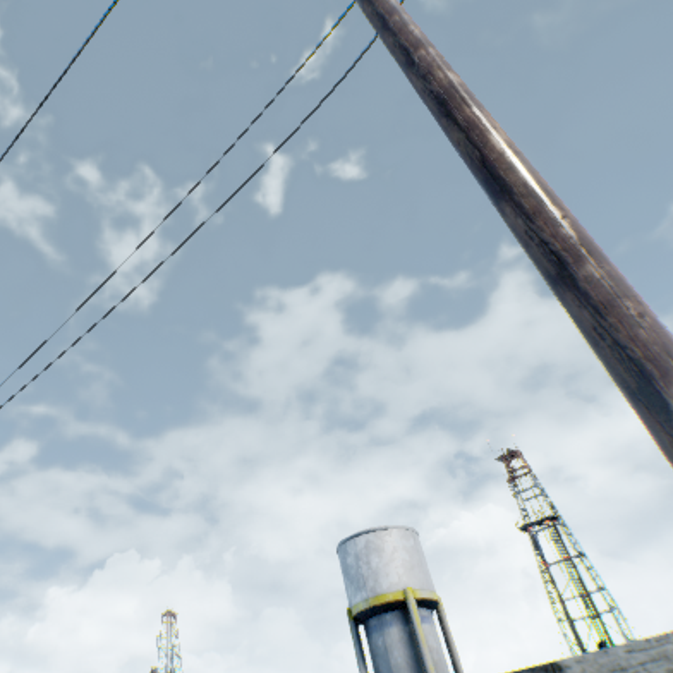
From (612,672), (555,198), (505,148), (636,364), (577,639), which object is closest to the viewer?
(636,364)

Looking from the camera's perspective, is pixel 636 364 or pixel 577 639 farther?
pixel 577 639

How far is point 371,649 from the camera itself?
82.9 ft

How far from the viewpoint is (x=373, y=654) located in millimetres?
25093

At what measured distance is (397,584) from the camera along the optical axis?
25.6 metres

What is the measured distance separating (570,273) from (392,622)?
26.3m

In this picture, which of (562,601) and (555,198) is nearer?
(555,198)

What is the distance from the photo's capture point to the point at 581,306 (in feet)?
6.68

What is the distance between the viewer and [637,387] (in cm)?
183

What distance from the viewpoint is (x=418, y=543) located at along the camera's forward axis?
2774 centimetres

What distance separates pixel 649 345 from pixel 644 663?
15.1 feet

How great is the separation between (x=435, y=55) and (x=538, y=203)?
4.43ft

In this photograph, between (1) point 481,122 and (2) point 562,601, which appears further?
(2) point 562,601

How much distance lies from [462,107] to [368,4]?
5.16ft

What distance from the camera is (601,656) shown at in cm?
535

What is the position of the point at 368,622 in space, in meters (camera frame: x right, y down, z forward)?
(1.18, 12.93, 25.74)

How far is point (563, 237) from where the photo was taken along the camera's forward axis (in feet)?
7.13

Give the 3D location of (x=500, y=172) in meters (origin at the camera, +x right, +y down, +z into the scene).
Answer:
(0.67, -0.71, 2.47)

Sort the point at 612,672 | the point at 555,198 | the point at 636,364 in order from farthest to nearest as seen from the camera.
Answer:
the point at 612,672, the point at 555,198, the point at 636,364

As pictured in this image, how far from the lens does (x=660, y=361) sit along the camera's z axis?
181 cm

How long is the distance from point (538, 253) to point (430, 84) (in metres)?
1.31

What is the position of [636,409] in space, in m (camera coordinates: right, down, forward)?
(0.89, 0.22, 1.84)

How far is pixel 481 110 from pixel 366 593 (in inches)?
1031
